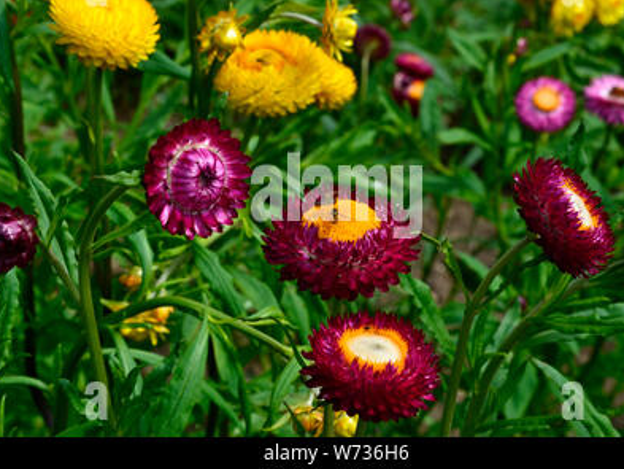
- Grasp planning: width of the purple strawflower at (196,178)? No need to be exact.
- 37 mm
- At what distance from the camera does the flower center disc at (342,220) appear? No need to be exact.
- 402 mm
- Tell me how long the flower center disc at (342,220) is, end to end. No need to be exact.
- 27 mm
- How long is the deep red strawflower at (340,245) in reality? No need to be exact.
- 52 mm
